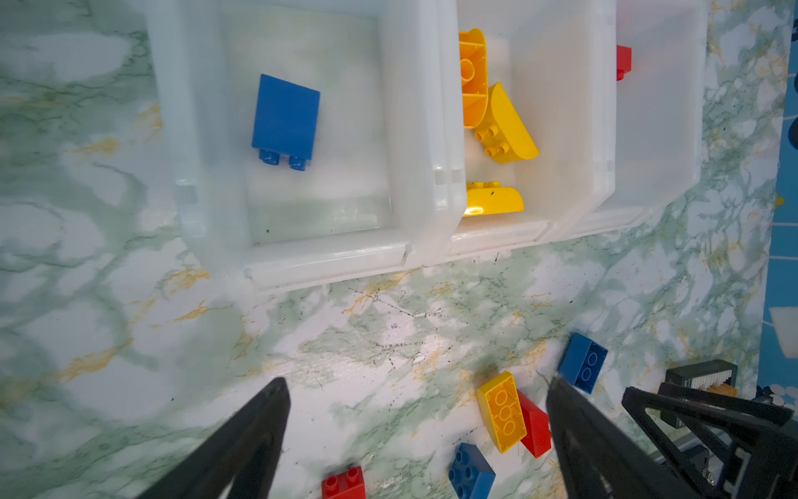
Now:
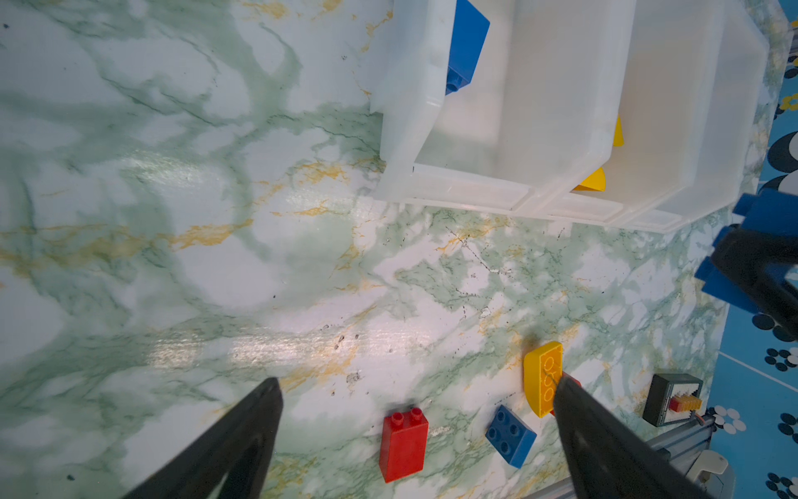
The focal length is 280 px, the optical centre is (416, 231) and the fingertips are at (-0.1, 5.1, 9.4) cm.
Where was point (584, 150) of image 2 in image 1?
[433, 204]
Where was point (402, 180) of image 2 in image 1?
[241, 284]
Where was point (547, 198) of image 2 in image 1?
[431, 249]
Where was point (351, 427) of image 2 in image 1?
[286, 496]
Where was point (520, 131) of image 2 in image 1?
[399, 180]
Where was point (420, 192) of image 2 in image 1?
[280, 281]
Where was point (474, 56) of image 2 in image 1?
[310, 133]
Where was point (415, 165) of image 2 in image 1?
[250, 266]
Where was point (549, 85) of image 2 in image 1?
[405, 134]
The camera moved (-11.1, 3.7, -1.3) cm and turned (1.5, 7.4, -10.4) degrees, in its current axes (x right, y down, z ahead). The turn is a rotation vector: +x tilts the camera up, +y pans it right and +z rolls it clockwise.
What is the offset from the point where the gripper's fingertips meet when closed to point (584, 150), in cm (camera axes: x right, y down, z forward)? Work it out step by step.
Same point in image 1: (433, 204)
Lens distortion: small
With the camera's turn undone = (433, 204) rotated by (-1.5, -7.4, 10.4) degrees = (401, 212)
Disparity in x = 401 - 584 = -183 px
Pixels from centre = 401 - 416 = -15 px
Depth = (focal length * move right - pixels from centre * move ahead) / disparity = (280 * (-11.1) - (-15) * (-1.3)) / (-183) = (-3108 - 19.5) / (-183) = -3127.5 / (-183) = 17.1 cm
Right of the camera ≈ 10.2 cm
Down from the camera ≈ -4.5 cm
From the fingertips = (right, down, depth) - fingertips = (10.2, -4.5, 17.1) - (-0.1, 5.1, 9.4) = (10.3, -9.6, 7.7) cm
If I closed now, would that point be between the fingertips? no
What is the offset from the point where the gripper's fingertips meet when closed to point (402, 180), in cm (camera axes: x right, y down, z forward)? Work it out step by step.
Same point in image 1: (241, 284)
Lens distortion: small
With the camera's turn undone = (241, 284) rotated by (-1.5, -7.4, 10.4) degrees = (177, 258)
Disparity in x = 177 - 402 = -225 px
Pixels from centre = 177 - 416 = -239 px
Depth = (focal length * move right - pixels from centre * move ahead) / disparity = (280 * (-11.1) - (-239) * (-1.3)) / (-225) = (-3108 - 310.7) / (-225) = -3418.7 / (-225) = 15.2 cm
Right of the camera ≈ -0.7 cm
Down from the camera ≈ -2.6 cm
From the fingertips = (right, down, depth) - fingertips = (-0.7, -2.6, 15.2) - (-0.1, 5.1, 9.4) = (-0.6, -7.7, 5.8) cm
If I closed now, would that point be between the fingertips? no
